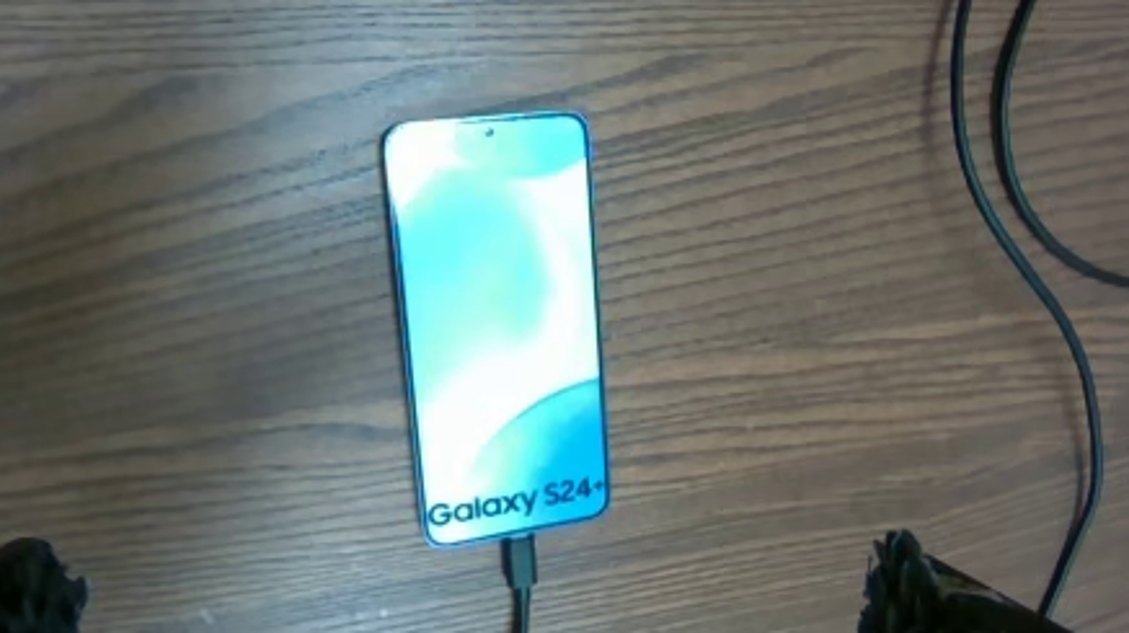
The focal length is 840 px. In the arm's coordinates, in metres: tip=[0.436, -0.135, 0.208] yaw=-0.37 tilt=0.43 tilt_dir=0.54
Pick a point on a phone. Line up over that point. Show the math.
Phone: pixel (484, 174)
Where the gripper would land: (313, 312)
Error right in the picture ~ 0.060 m
Error up in the picture ~ 0.049 m
Picture right, in the arm's axes = (cos(yaw), sin(yaw)) = (cos(-0.37), sin(-0.37)) = (0.932, -0.362)
Picture up, in the arm's axes = (-sin(yaw), cos(yaw)) = (0.362, 0.932)
Move = error right * picture right + error up * picture up = 0.060 * (0.932, -0.362) + 0.049 * (0.362, 0.932) = (0.074, 0.024) m
Target = tip + move = (0.436, -0.135) + (0.074, 0.024) = (0.510, -0.111) m
Length of the move = sqrt(0.074**2 + 0.024**2) = 0.078 m
Lined up to begin with (within 0.02 m)? 0.078 >= 0.02, so no
